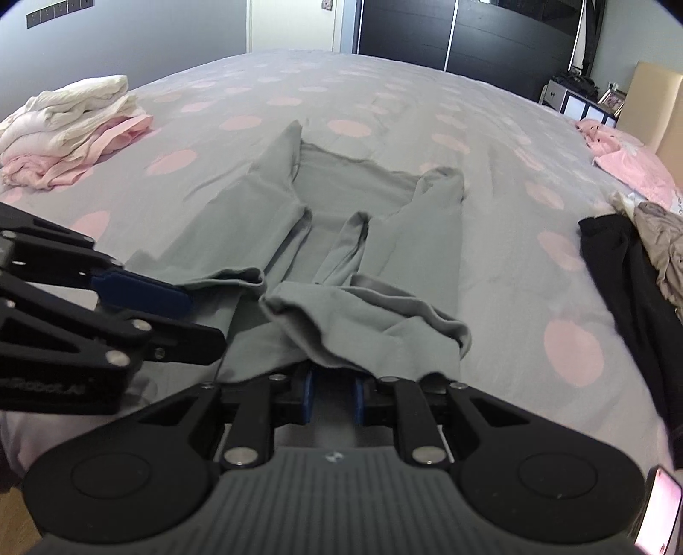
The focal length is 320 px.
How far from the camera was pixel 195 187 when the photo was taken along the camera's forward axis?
12.83 inches

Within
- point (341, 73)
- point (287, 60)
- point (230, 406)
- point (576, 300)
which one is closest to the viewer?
point (230, 406)

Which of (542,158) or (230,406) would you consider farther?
(542,158)

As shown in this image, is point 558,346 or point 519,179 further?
point 519,179

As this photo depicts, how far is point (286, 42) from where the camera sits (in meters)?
2.084

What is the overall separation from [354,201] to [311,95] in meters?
0.449

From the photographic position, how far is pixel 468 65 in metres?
1.792

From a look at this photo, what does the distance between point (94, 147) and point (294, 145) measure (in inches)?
13.43

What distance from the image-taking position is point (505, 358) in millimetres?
211

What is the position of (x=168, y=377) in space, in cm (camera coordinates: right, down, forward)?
(-10.2, 5.3, 16.9)

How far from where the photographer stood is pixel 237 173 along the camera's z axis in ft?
1.147

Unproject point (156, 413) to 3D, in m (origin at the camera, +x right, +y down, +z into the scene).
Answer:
(-0.049, 0.033, 0.071)

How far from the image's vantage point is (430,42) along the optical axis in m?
1.772

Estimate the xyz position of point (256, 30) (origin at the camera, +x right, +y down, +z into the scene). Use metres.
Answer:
(-0.707, -2.259, 2.043)

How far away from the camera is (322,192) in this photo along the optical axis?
33.1cm

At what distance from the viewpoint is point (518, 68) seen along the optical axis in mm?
1632

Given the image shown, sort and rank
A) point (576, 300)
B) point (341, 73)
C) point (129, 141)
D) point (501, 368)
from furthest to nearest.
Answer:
point (341, 73)
point (129, 141)
point (576, 300)
point (501, 368)

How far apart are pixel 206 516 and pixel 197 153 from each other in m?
0.447

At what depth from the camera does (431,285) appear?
23.3 centimetres

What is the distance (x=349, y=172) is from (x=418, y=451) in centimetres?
35.6

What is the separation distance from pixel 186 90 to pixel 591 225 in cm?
93.4

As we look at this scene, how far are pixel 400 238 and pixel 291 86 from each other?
0.648m

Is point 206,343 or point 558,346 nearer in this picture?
point 206,343
